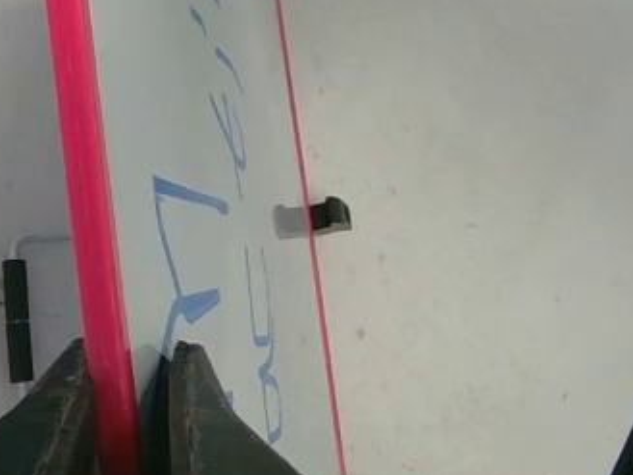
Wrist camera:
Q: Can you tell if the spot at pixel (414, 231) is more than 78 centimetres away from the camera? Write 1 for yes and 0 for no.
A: 0
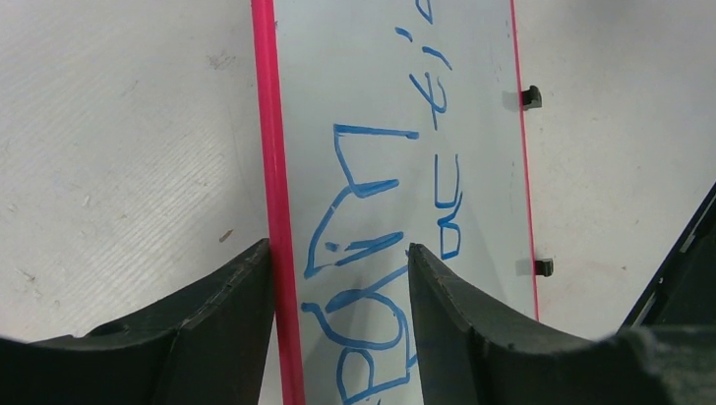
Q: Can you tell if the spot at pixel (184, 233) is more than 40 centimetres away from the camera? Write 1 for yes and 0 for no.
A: 0
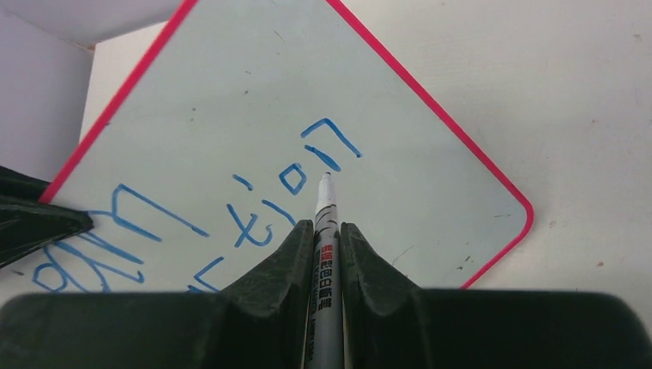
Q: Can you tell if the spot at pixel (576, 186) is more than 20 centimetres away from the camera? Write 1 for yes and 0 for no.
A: 1
